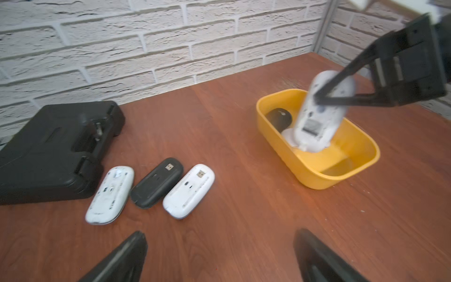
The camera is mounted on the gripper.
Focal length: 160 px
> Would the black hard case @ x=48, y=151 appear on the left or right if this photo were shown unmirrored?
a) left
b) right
a
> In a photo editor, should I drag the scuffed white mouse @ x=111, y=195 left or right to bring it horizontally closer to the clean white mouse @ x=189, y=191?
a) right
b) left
a
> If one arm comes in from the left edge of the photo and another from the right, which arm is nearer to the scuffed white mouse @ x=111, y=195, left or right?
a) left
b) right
a
